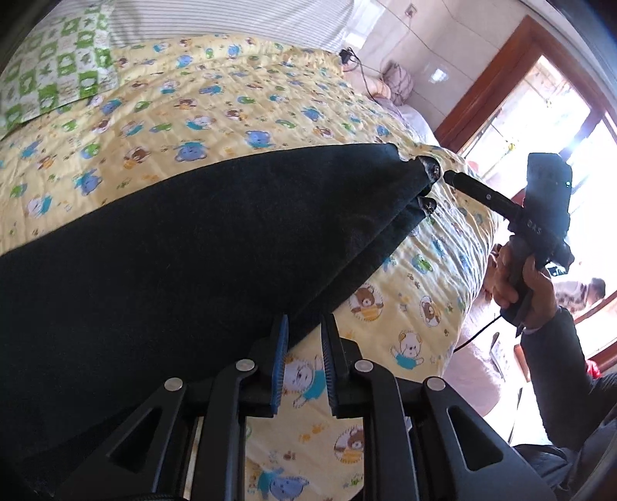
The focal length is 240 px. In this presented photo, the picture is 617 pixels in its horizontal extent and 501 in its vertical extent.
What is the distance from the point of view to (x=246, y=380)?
72 millimetres

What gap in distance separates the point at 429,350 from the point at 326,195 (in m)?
0.170

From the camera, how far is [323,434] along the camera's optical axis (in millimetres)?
125

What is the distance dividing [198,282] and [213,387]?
0.085m

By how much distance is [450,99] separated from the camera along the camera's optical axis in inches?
48.43

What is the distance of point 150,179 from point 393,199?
24.4cm

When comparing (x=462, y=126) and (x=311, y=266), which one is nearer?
(x=311, y=266)

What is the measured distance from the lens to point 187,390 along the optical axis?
66 mm

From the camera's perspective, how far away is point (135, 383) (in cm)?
9.7

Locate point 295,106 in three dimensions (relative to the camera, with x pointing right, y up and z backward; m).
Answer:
(-0.012, 0.240, -0.320)

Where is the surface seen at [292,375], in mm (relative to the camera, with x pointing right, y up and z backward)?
(-7, -74, -139)

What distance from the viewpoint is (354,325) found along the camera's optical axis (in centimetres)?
17.0

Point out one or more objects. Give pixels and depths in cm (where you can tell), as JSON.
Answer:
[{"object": "green-and-white checked pillow", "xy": [54, 73]}, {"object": "black pants", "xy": [185, 247], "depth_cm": 14.1}, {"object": "yellow bear-print bedspread", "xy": [231, 96], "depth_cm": 27.4}, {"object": "wooden-framed window", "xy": [540, 116]}]

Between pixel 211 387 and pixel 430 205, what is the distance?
0.304 m

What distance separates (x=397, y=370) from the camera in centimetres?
16.2

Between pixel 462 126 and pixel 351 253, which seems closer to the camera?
pixel 351 253

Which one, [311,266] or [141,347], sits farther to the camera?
[311,266]

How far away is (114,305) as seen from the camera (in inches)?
4.29
